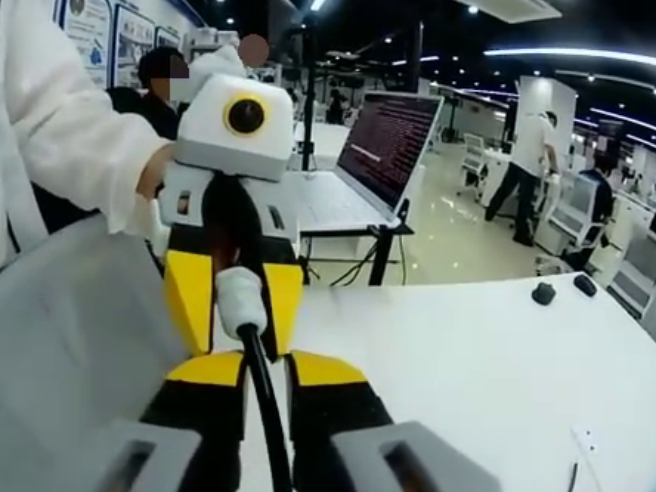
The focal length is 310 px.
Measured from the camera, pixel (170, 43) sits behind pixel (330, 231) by 222 centimeters.
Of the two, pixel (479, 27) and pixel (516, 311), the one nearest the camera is pixel (516, 311).
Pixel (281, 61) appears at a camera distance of 129 centimeters.
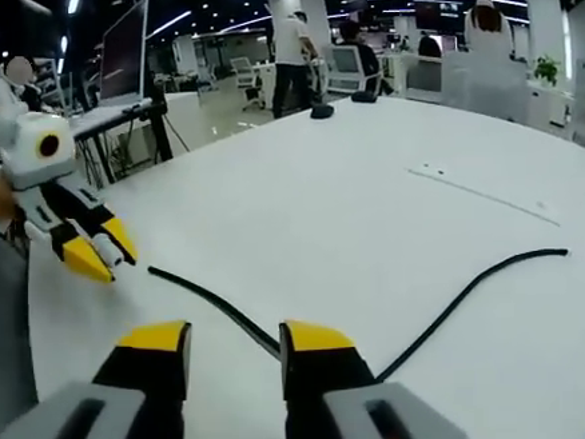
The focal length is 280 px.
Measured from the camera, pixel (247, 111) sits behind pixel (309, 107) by 90 centimeters.
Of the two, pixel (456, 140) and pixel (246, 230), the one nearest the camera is pixel (246, 230).
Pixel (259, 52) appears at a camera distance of 537 centimeters.
